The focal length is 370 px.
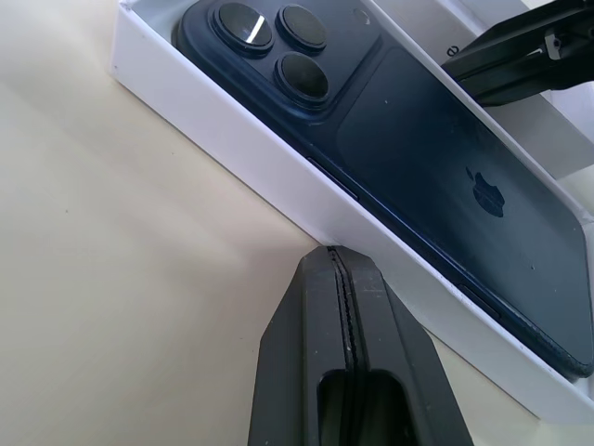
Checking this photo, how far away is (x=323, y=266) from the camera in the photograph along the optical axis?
76 mm

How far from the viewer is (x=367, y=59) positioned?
0.380 feet

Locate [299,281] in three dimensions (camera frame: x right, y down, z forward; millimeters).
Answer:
(0, 11, 73)

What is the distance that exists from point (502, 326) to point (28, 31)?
0.144 meters

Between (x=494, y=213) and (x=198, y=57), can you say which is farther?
(x=494, y=213)

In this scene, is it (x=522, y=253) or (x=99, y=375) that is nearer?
(x=99, y=375)

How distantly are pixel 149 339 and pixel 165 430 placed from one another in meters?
0.018

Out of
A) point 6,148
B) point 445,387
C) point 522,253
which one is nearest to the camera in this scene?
point 445,387

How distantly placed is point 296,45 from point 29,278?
0.083 m

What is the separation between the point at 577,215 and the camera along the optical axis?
0.154 metres

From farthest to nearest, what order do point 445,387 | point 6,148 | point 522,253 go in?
point 522,253 → point 6,148 → point 445,387

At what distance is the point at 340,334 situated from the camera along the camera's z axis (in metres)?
0.061

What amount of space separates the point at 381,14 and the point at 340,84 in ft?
0.196

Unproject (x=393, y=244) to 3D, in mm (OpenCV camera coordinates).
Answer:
(23, 5, 88)

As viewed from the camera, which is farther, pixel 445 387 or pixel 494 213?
pixel 494 213

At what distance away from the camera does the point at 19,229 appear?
2.95 inches

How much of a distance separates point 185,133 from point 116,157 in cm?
1.8

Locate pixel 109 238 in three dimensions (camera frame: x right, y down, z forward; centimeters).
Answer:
(-4.2, 0.3, 8.2)

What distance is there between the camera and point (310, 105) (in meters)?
0.090

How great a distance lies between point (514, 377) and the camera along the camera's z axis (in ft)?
0.336

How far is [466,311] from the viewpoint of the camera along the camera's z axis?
9.2 centimetres

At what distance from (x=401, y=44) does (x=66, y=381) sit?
0.143 meters

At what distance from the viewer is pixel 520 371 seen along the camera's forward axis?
0.099 m
